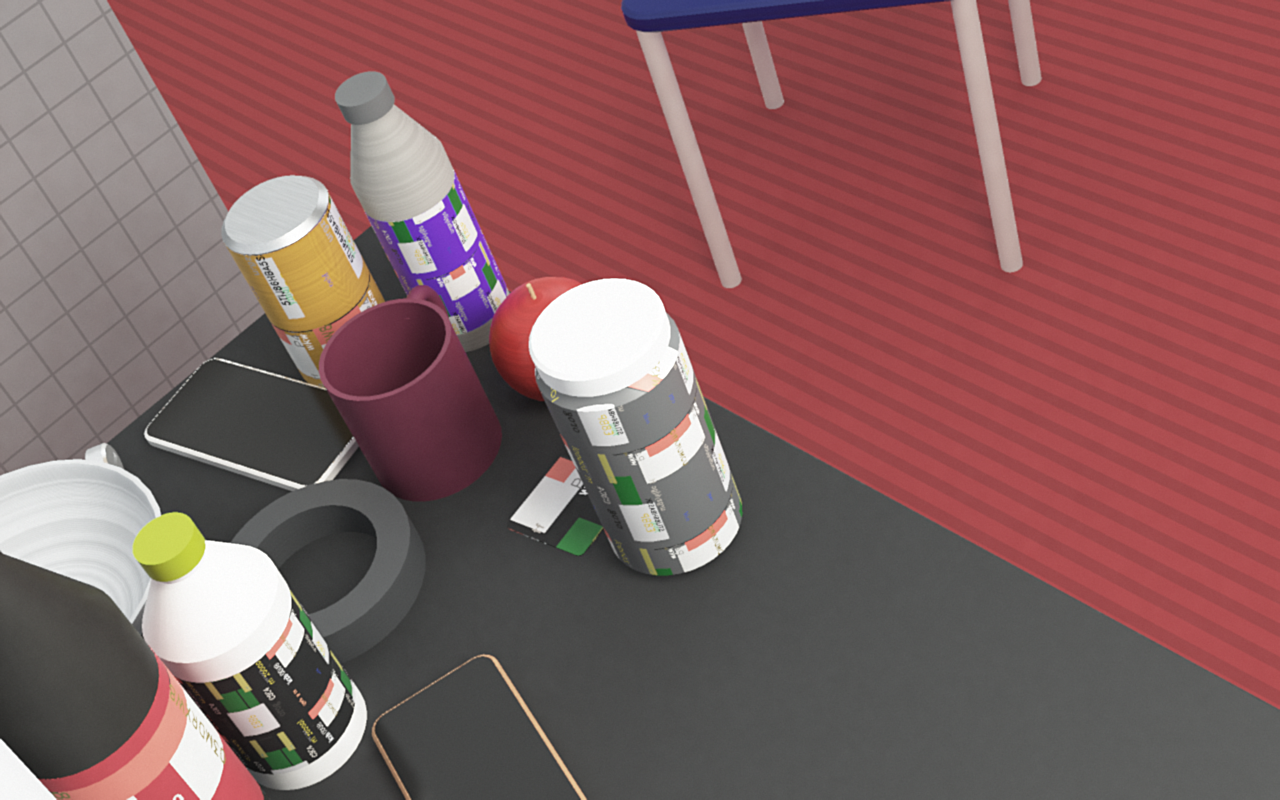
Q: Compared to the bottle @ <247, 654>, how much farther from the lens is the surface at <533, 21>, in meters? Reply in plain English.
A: Compared with the bottle @ <247, 654>, the surface at <533, 21> is farther from the lens by 2.25 metres.
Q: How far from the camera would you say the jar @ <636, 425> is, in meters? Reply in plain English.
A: In camera coordinates, the jar @ <636, 425> has a depth of 0.87 metres.
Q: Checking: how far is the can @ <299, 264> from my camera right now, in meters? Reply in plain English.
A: The depth of the can @ <299, 264> is 1.05 metres.
